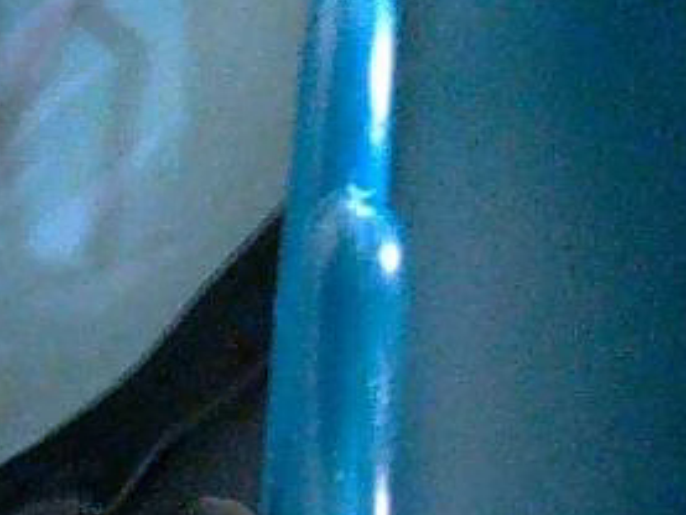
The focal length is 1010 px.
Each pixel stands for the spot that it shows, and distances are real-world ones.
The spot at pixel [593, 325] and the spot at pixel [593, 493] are 13 mm apart.
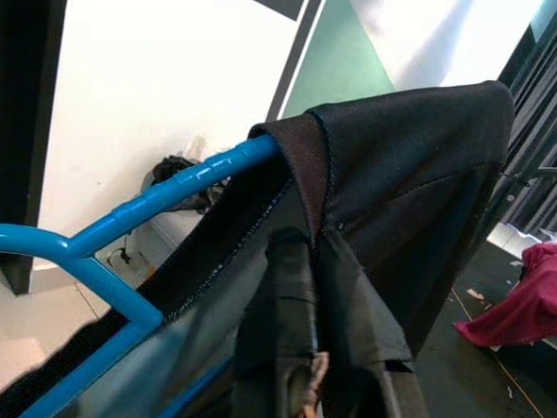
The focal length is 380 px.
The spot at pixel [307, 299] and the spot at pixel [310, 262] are 14 mm apart.
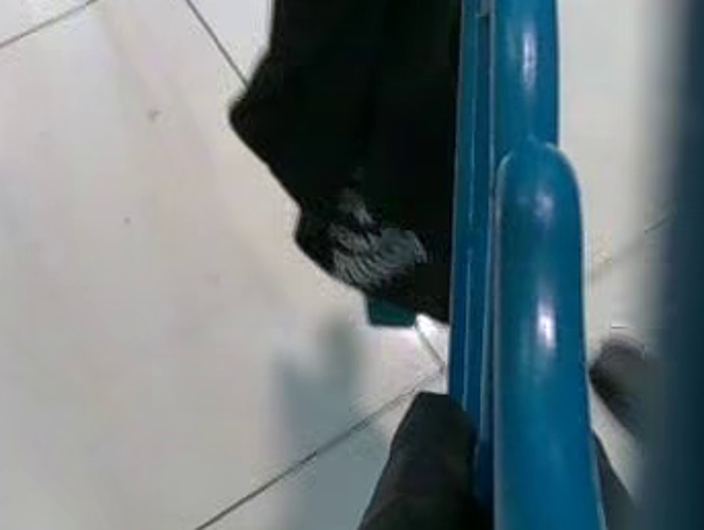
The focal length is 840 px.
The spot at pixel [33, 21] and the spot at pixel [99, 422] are 422 mm apart.
